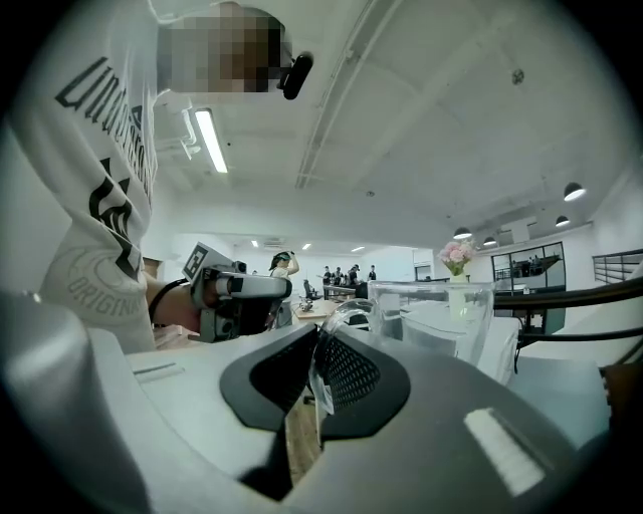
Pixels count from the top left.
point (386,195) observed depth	161 in
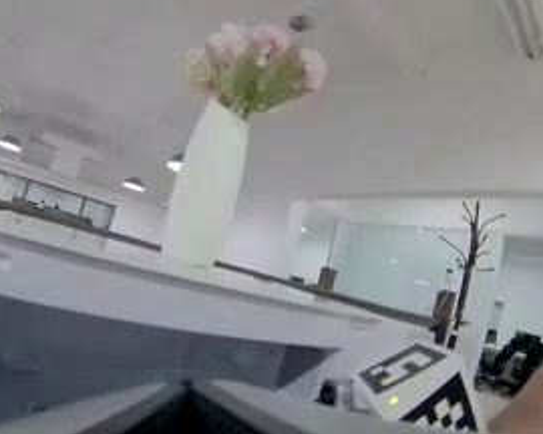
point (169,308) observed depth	7 in
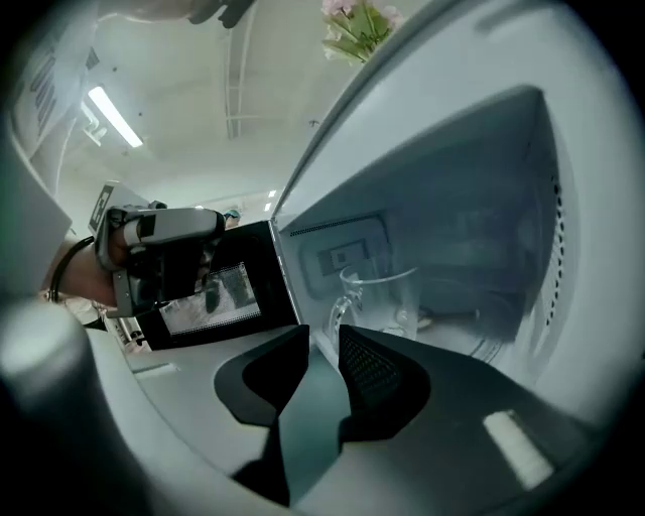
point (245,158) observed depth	105 in
